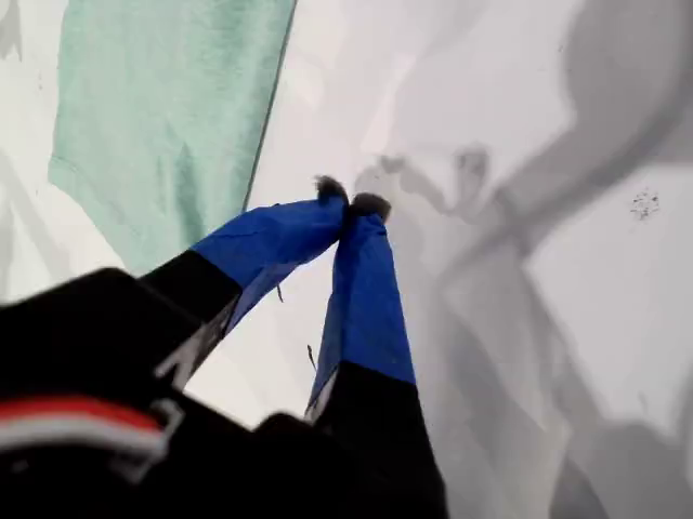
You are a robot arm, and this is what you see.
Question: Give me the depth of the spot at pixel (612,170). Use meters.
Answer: ~0.136 meters

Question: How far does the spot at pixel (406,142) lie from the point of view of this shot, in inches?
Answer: ~6.9 inches

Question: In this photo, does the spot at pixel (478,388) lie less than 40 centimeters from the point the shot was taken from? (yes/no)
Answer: yes

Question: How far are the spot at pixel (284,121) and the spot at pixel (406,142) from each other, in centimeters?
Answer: ~6.2 centimeters

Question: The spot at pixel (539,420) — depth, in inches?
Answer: ~6.6 inches

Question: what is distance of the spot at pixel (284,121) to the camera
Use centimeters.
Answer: ~21.5 centimeters

